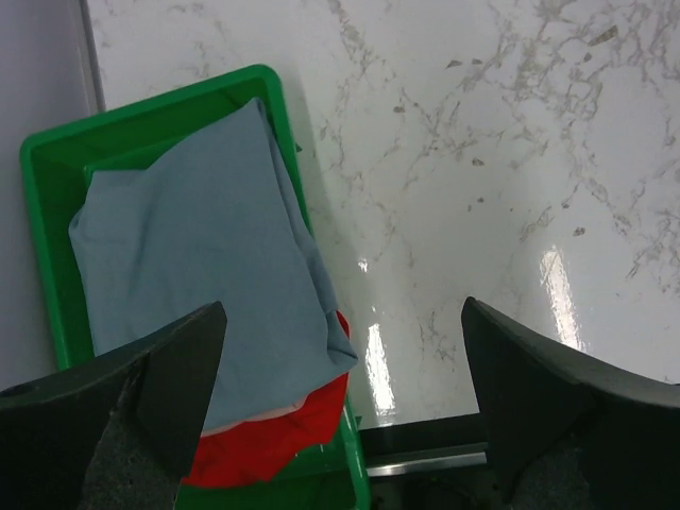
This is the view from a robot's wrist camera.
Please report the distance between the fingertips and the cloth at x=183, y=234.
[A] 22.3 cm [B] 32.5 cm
[A]

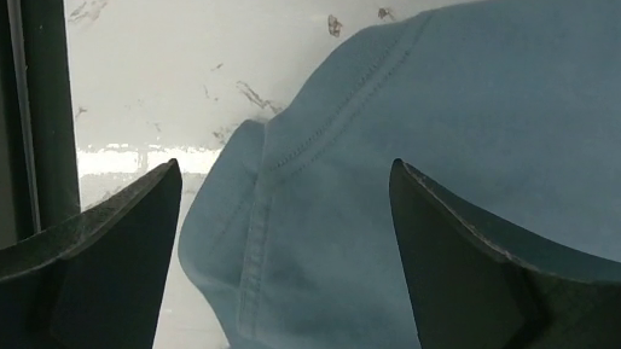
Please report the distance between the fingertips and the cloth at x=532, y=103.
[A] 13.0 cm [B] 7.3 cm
[A]

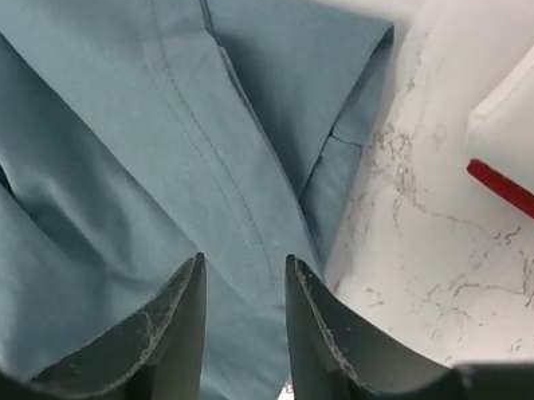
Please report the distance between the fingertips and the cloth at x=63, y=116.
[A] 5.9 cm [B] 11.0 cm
[B]

